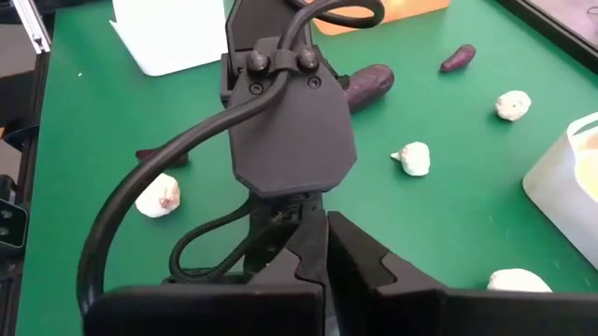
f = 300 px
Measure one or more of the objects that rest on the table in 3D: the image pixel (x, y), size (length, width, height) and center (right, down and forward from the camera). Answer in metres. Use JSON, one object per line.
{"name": "white garlic bulb", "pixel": [415, 159], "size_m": [0.039, 0.026, 0.028], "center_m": [0.120, -0.008, 0.321]}

